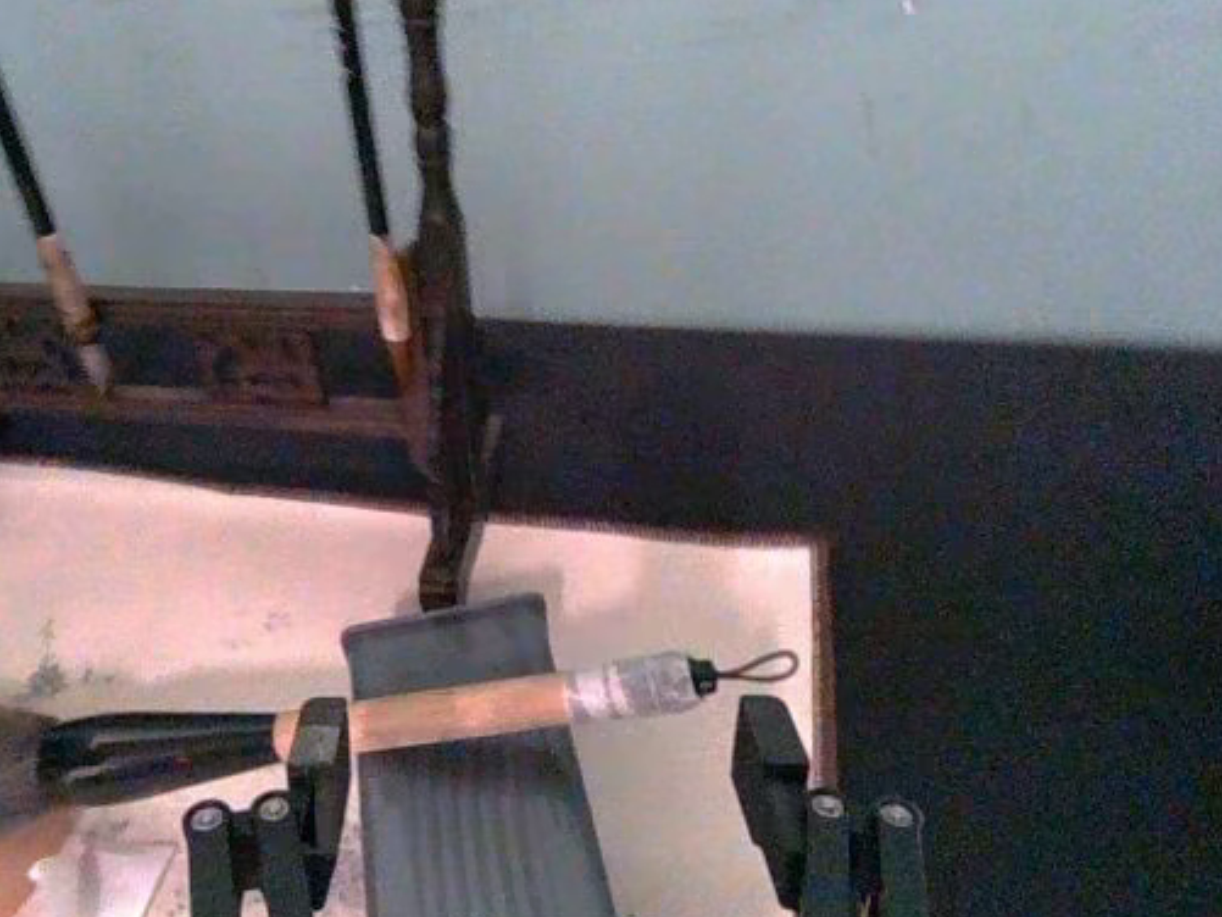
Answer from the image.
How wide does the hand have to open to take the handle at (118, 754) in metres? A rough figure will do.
0.02
